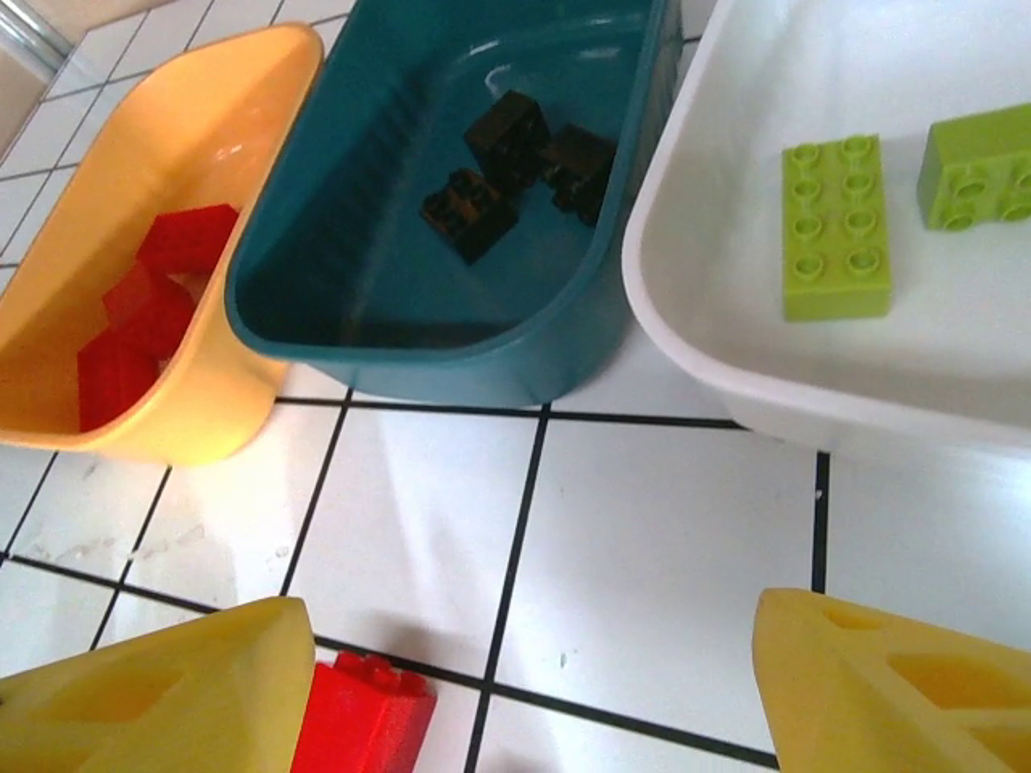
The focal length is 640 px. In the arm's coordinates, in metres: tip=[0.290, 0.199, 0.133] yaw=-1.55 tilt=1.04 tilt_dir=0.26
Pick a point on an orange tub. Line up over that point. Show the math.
Orange tub: at (195, 137)
Where the gripper would land: (683, 693)
Offset right in the image ≈ -0.253 m
Offset up in the image ≈ 0.331 m
Image right, in the arm's axes = (cos(yaw), sin(yaw)) = (cos(-1.55), sin(-1.55)) = (0.021, -1.000)
Image up, in the arm's axes = (-sin(yaw), cos(yaw)) = (1.000, 0.021)
Move = offset right × image right + offset up × image up = -0.253 × (0.021, -1.000) + 0.331 × (1.000, 0.021) = (0.326, 0.260) m
Target = tip + move = (0.290, 0.199) + (0.326, 0.260) = (0.616, 0.459) m
Distance to move = √(0.326² + 0.260²) = 0.417 m
Lined up before moving (within 0.02 m)? 0.417 ≥ 0.02, so no
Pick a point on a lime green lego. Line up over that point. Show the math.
Lime green lego: at (835, 221)
Where the gripper would land: (683, 693)
Offset right in the image ≈ 0.077 m
Offset up in the image ≈ 0.139 m
Image right, in the arm's axes = (cos(yaw), sin(yaw)) = (cos(-1.55), sin(-1.55)) = (0.021, -1.000)
Image up, in the arm's axes = (-sin(yaw), cos(yaw)) = (1.000, 0.021)
Move = offset right × image right + offset up × image up = 0.077 × (0.021, -1.000) + 0.139 × (1.000, 0.021) = (0.141, -0.074) m
Target = tip + move = (0.290, 0.199) + (0.141, -0.074) = (0.431, 0.125) m
Distance to move = √(0.141² + (-0.074)²) = 0.159 m
Lined up before moving (within 0.02 m)? 0.159 ≥ 0.02, so no
